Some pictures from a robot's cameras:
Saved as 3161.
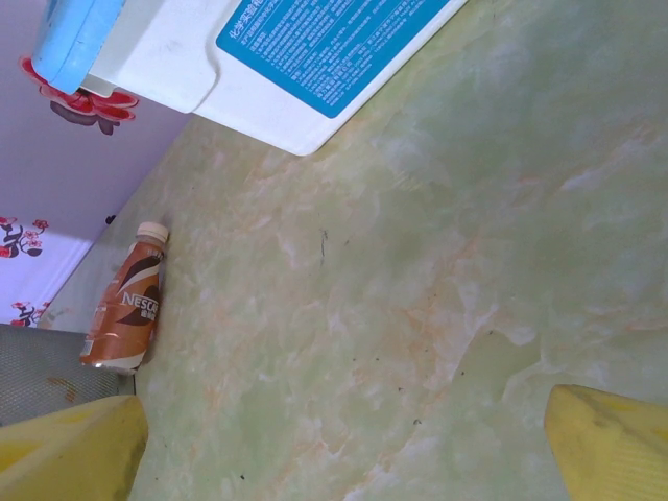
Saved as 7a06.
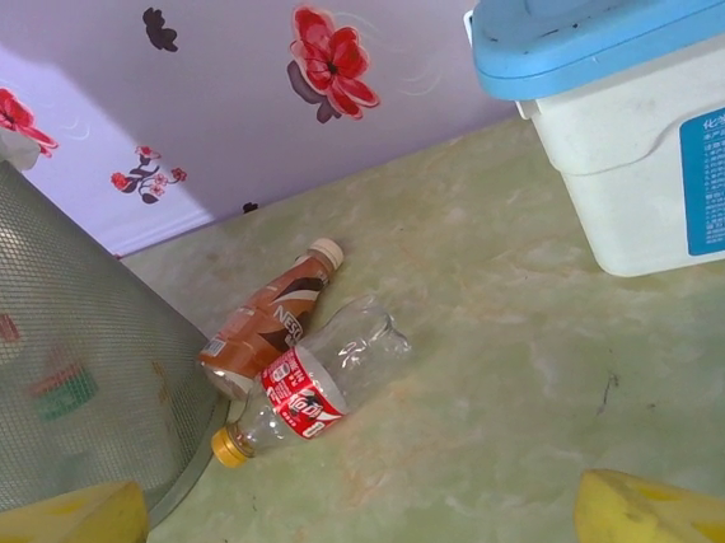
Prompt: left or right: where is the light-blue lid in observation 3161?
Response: Left

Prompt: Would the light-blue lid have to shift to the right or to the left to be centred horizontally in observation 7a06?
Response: Left

